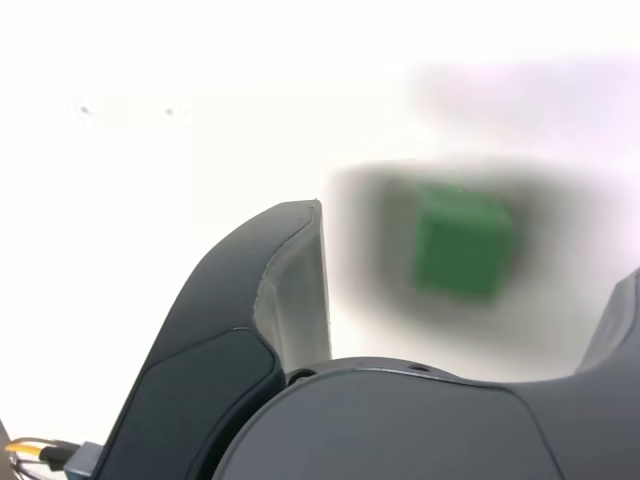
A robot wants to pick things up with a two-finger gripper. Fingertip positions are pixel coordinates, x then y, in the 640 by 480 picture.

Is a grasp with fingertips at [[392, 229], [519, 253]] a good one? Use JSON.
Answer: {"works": true}

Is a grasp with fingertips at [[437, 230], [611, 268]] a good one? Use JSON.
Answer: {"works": false, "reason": "finger_hits_object"}

